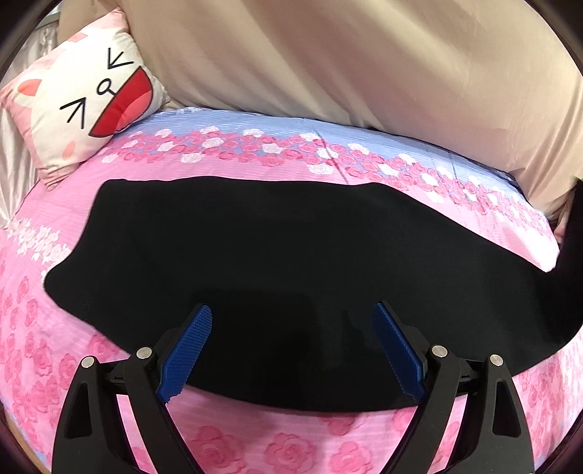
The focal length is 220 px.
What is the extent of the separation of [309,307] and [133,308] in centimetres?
12.9

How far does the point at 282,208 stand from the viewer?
0.19m

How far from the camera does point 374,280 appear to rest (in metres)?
0.17

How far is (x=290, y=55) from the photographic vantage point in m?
0.29

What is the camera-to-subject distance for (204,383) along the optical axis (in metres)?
0.11

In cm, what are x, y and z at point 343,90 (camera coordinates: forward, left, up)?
(33.2, -9.1, 27.6)

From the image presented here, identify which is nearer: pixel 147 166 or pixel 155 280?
pixel 155 280

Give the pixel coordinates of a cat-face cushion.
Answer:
[84, 106]

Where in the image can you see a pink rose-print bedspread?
(73, 346)

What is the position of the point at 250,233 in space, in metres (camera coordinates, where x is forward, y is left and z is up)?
(0.176, 0.034, 0.008)

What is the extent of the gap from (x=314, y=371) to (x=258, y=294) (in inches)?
2.51

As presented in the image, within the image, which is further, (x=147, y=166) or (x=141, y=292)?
(x=147, y=166)

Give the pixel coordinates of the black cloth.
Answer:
[572, 255]

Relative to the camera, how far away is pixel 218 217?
0.18 meters

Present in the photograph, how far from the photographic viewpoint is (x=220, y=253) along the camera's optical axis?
0.16 metres

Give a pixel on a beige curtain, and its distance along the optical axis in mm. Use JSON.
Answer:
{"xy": [346, 62], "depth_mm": 275}

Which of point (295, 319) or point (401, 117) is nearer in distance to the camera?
point (295, 319)

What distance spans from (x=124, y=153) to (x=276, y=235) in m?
0.36

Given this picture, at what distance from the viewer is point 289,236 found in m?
0.18

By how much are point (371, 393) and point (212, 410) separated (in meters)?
0.10

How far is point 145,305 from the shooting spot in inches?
5.25
